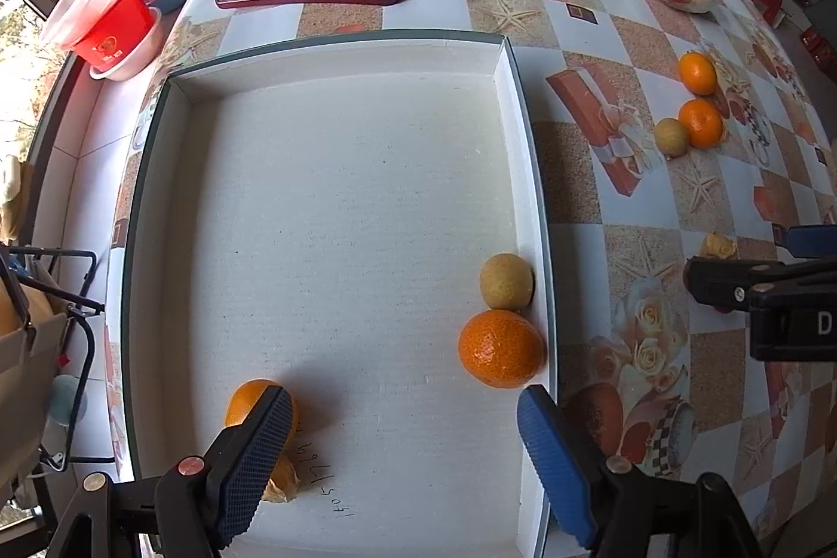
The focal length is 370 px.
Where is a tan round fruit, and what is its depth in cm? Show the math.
Position in the image: (505, 280)
Edges: (479, 278), (534, 284)
Size in the image = √((534 − 479)² + (284 − 278)²) = 55 px
Real size ≈ 2.6 cm
Distance from the camera = focal length × real size ÷ size in the image = 370 × 2.6 ÷ 55 = 17.5 cm
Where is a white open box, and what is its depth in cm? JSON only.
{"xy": [352, 186], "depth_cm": 18.7}
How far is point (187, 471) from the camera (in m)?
0.067
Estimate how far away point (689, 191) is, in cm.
18.6
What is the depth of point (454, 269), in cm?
18.2
